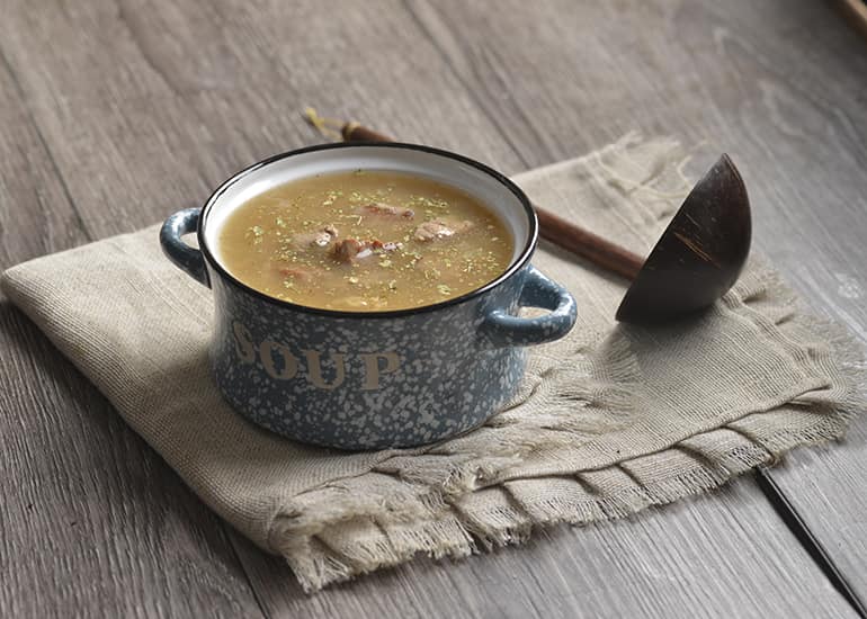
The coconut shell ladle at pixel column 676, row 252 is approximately 81 mm in width.
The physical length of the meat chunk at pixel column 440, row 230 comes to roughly 24 mm.
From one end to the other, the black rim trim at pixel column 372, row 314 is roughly 135 mm.
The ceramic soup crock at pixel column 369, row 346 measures 160 mm across.
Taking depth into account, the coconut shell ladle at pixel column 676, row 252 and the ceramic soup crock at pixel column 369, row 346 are 157 mm apart.
